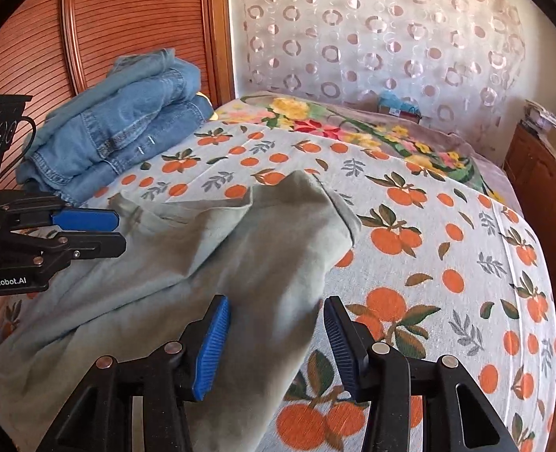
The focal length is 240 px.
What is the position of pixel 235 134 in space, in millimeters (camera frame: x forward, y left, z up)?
(310, 57, 125)

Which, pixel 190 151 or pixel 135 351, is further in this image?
pixel 190 151

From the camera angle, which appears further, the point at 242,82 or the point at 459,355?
the point at 242,82

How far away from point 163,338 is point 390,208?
0.199 meters

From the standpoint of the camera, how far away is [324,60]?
1.555m

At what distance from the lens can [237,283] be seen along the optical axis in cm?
12.6

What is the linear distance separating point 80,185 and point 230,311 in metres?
0.231

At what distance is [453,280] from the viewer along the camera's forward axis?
14.5 centimetres

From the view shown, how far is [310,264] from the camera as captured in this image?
0.399 ft

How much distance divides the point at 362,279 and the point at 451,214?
13.1 cm

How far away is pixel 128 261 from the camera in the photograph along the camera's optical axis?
0.149 metres

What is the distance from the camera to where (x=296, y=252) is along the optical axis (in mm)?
127

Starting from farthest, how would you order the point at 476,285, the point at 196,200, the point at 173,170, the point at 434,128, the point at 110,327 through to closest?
1. the point at 434,128
2. the point at 173,170
3. the point at 196,200
4. the point at 476,285
5. the point at 110,327

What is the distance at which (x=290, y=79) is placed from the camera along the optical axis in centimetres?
177.9

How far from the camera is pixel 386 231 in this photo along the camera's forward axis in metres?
0.180

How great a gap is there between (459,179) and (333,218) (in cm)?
90.2

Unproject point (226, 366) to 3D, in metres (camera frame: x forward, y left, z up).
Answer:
(0.099, 0.024, -0.065)

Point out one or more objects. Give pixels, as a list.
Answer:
- headboard [128, 22]
